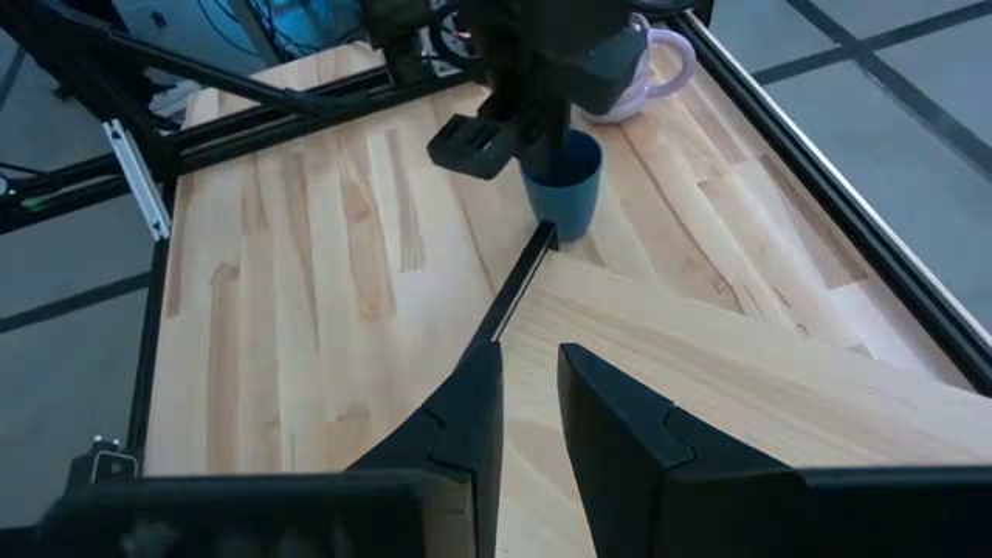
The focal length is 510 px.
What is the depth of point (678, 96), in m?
0.629
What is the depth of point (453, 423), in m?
0.069
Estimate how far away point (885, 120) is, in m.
1.631
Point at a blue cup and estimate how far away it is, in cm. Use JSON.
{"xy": [563, 192], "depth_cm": 44.7}
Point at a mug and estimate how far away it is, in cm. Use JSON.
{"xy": [642, 92], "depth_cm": 59.5}
